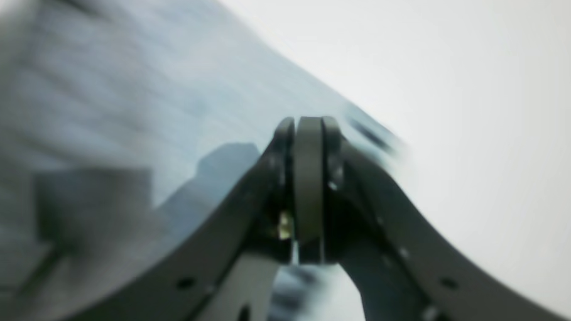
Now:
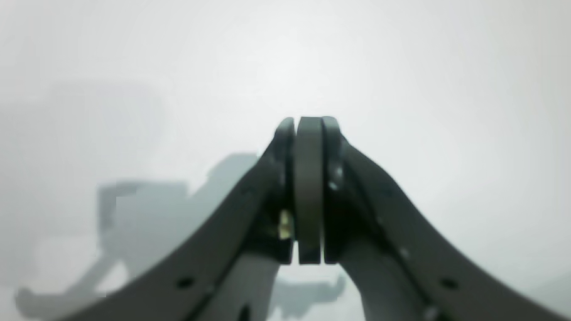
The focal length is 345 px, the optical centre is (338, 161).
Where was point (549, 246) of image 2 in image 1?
out of view
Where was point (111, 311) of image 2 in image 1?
on the gripper
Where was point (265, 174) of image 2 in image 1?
on the gripper
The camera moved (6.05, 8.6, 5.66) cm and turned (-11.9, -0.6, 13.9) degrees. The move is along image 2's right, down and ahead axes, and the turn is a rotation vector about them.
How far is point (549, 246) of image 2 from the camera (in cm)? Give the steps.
Same point in image 1: out of view, so can't triangulate
Estimated depth ~ 27.1 cm
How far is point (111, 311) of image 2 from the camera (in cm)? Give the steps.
Same point in image 1: it moves with the camera, so can't triangulate
Estimated depth ~ 5.1 cm
